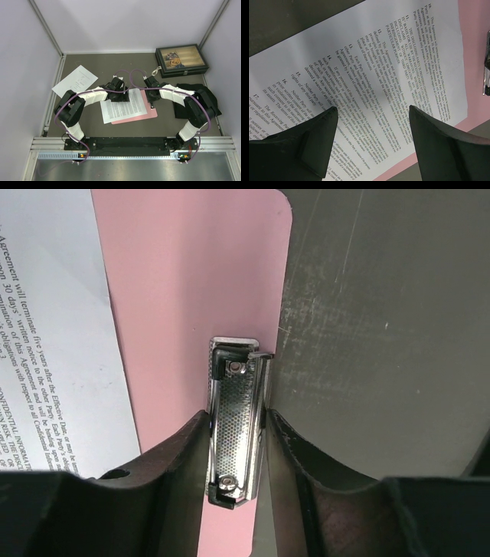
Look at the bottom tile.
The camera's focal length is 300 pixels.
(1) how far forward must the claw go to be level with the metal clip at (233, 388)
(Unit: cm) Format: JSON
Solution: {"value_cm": 0.6}
